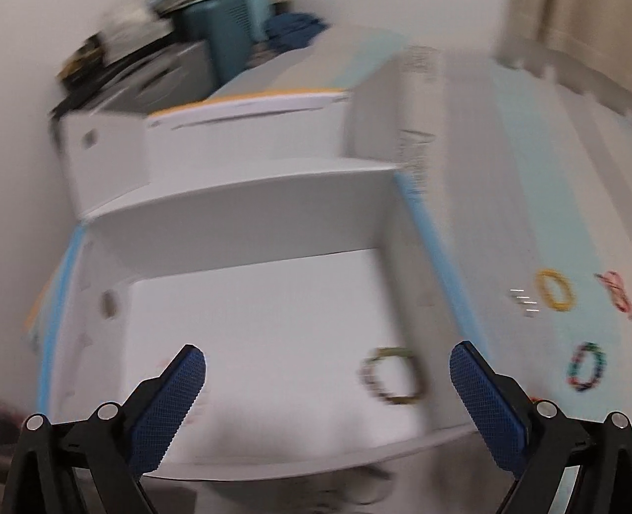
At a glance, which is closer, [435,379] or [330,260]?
[435,379]

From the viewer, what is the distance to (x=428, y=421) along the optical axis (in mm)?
240

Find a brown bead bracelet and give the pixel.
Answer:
[394, 376]

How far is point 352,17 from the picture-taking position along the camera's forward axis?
2.931 feet

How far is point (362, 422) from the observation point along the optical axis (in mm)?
247

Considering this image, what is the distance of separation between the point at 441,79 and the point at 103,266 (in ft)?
2.958

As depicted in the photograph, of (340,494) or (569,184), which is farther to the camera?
(569,184)

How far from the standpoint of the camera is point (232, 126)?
0.440 m

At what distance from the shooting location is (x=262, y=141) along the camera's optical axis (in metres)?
0.457

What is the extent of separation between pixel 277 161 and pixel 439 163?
272mm

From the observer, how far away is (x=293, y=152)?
0.471 meters

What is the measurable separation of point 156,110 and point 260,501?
776 mm

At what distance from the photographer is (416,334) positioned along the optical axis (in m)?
0.285

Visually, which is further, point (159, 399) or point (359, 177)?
point (359, 177)

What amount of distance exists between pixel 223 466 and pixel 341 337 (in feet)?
0.561

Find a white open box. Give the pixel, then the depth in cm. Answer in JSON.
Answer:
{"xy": [250, 198], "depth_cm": 27.7}

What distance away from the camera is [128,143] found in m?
0.358

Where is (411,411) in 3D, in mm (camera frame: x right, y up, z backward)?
(89, -144, -249)

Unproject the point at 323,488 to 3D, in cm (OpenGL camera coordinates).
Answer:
(0.4, -20.9, -21.8)
